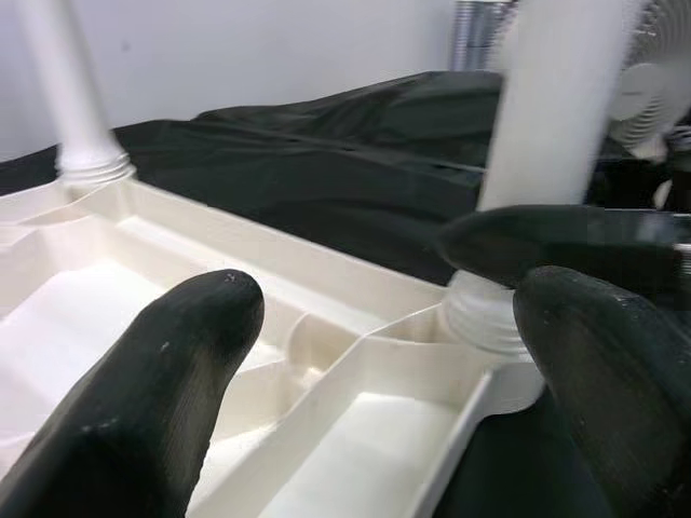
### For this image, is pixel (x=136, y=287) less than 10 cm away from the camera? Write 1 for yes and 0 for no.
0

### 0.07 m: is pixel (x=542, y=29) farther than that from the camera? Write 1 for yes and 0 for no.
1

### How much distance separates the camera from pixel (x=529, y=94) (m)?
0.157 m.

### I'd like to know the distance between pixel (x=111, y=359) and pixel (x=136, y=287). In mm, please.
262 mm.

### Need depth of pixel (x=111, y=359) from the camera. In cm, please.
6.4 cm.

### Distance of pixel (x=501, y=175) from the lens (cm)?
17.5 cm.

